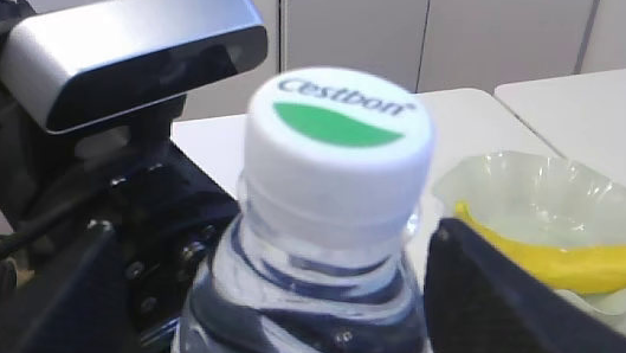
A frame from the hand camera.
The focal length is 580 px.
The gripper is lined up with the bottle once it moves one centimetre to the right and one centimetre down.
